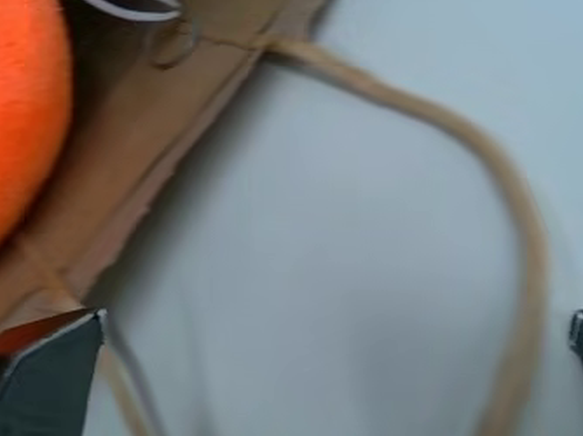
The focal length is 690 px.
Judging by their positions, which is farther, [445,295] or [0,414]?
[445,295]

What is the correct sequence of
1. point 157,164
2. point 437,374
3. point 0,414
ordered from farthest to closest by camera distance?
point 157,164 > point 437,374 > point 0,414

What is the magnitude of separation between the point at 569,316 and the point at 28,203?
0.115m

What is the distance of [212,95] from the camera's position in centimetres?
15.0

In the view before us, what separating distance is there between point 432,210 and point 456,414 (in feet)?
0.117

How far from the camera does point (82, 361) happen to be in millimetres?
91

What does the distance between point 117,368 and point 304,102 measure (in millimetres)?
69

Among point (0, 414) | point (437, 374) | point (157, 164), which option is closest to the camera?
point (0, 414)

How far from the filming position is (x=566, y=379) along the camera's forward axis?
9.7 cm

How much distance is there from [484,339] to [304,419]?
1.32 inches

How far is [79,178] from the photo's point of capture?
0.511ft

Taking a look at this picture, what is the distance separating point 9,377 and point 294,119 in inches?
3.56

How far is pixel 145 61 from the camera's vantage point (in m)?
0.165

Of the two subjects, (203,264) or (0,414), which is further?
(203,264)

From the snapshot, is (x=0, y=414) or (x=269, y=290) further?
(x=269, y=290)

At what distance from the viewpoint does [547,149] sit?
0.376ft

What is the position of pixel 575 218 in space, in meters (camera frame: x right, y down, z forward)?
(0.044, 0.000, 0.107)

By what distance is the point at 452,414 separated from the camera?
10.2 centimetres

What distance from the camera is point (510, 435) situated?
0.097m

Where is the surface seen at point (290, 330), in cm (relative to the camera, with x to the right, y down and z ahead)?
(0.0, 2.1, 12.5)

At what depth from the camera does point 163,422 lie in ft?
0.431

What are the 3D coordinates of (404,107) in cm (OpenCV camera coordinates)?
(2.1, -2.1, 13.2)
